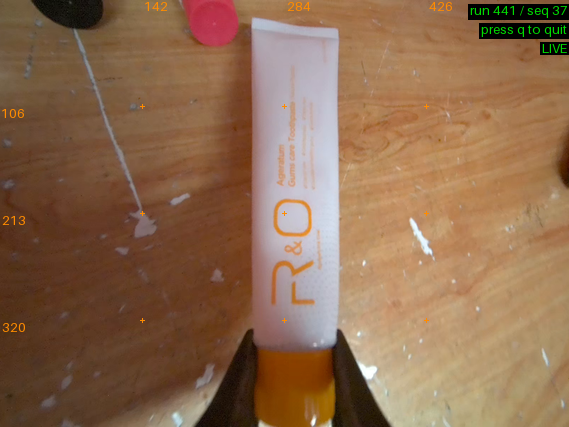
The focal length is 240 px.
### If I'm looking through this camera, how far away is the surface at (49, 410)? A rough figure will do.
about 10 centimetres

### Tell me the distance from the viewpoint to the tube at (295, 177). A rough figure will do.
about 9 centimetres

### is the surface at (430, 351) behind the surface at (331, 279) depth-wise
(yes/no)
yes

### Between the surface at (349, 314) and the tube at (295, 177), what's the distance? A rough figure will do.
about 9 centimetres

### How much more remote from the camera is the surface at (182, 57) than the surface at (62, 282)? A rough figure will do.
about 3 centimetres

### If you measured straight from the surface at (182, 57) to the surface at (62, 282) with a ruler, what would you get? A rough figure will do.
about 13 centimetres

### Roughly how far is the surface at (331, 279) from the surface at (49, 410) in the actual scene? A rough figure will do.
about 13 centimetres

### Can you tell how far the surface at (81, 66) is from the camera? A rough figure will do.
about 12 centimetres

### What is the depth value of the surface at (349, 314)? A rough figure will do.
about 14 centimetres

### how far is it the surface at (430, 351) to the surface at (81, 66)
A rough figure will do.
about 26 centimetres

